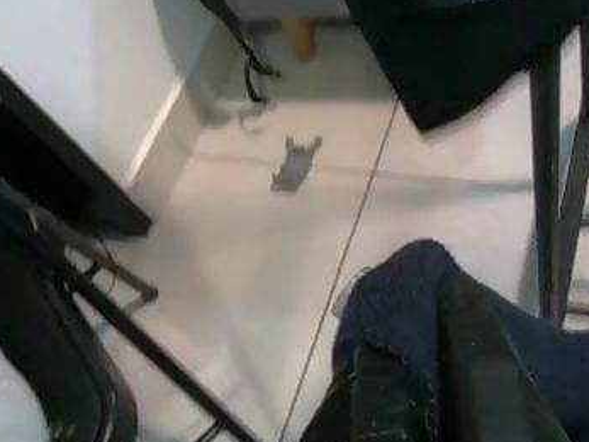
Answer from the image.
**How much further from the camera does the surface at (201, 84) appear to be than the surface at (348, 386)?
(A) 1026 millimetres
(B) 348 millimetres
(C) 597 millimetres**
A

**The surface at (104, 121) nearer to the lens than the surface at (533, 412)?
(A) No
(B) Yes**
A

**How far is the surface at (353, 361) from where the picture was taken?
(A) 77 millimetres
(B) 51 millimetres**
A

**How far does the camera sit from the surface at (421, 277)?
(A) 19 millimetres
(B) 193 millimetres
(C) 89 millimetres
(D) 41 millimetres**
C

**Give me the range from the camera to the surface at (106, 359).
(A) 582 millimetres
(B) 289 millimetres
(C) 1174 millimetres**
A

